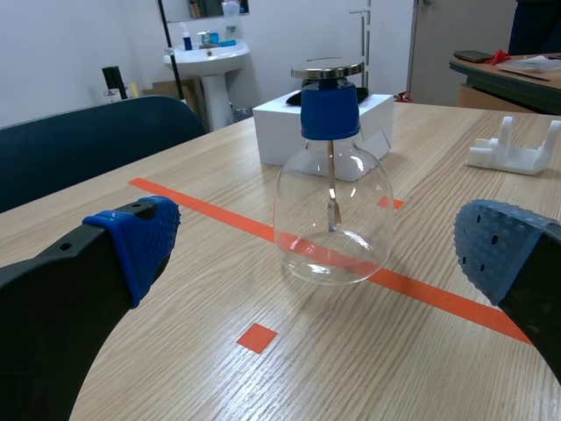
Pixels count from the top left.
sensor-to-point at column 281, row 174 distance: 25.0 cm
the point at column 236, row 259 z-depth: 30.9 cm
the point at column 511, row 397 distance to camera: 18.3 cm
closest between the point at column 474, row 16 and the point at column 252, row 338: The point at column 252, row 338
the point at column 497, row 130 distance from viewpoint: 54.0 cm
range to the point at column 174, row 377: 21.1 cm
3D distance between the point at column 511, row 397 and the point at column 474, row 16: 289.8 cm
